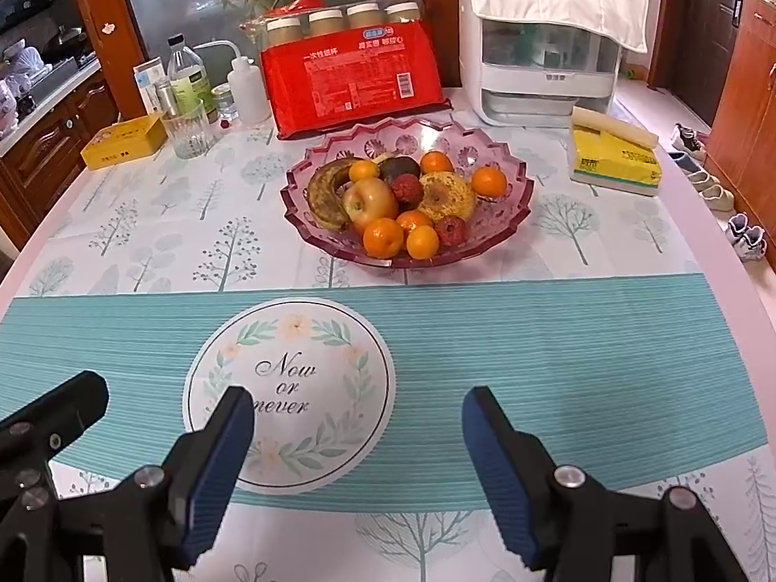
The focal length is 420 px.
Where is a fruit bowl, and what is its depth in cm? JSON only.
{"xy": [471, 149], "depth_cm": 49.7}
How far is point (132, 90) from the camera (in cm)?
77.8
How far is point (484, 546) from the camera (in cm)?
25.8
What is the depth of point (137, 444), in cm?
34.1
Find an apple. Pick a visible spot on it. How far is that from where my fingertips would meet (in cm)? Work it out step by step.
Where the fingertips would meet: at (361, 399), depth ≈ 12.9 cm
Apple: at (369, 198), depth ≈ 42.3 cm
Ahead = object depth − fingertip depth = 42.3 − 12.9 = 29.4 cm
Right of the fingertips ≈ 1.1 cm
Down from the fingertips ≈ -12.5 cm
Straight-line distance = √(ahead² + right² + down²) = √(29.4² + 1.1² + (-12.5)²) = 32.0 cm
